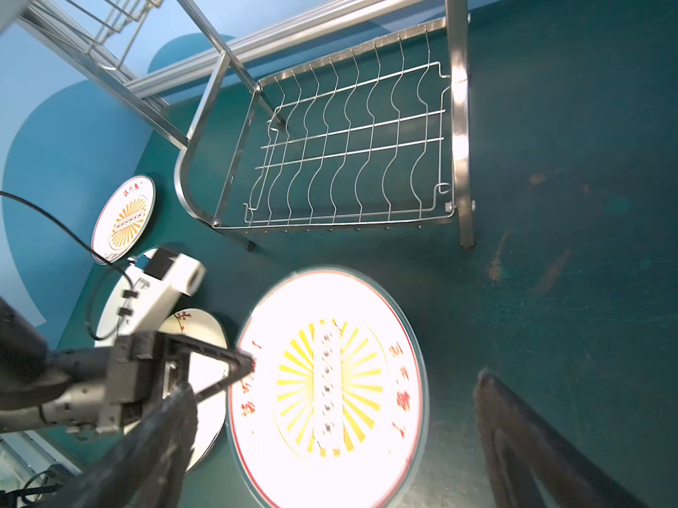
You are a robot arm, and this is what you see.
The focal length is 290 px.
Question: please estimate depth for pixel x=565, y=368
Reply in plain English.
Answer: From the viewpoint of this photo, pixel x=565, y=368 is 257 mm away.

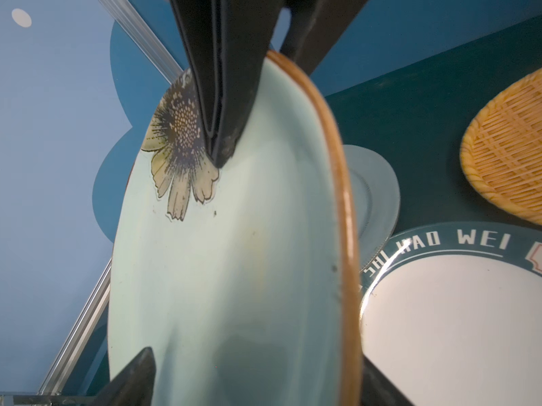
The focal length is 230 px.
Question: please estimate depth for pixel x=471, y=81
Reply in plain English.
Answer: From the viewpoint of this photo, pixel x=471, y=81 is 335 mm away.

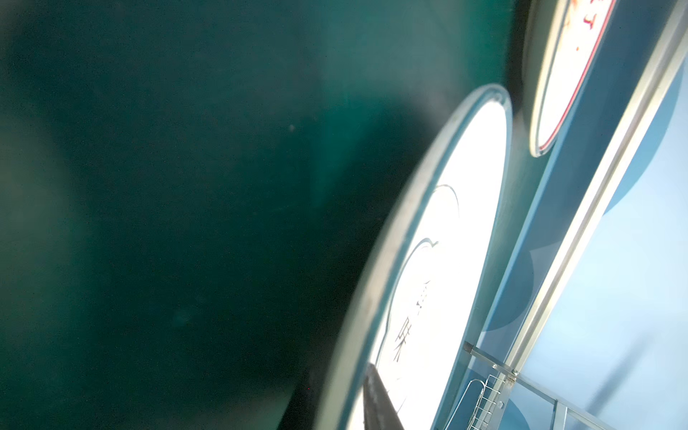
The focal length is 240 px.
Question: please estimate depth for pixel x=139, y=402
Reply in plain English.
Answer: From the viewpoint of this photo, pixel x=139, y=402 is 54 mm away.

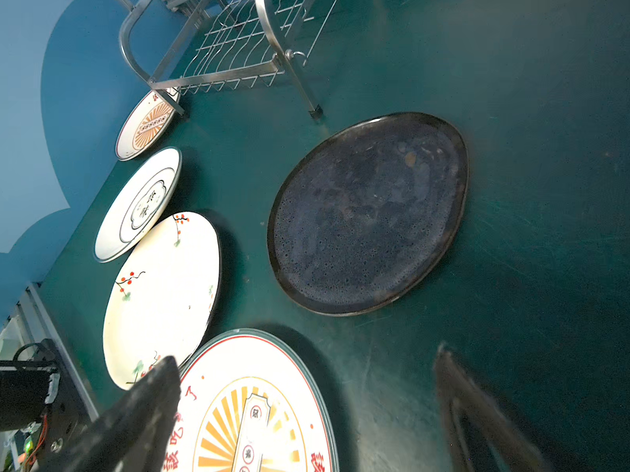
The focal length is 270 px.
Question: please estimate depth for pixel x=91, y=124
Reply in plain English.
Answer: From the viewpoint of this photo, pixel x=91, y=124 is 553 mm away.

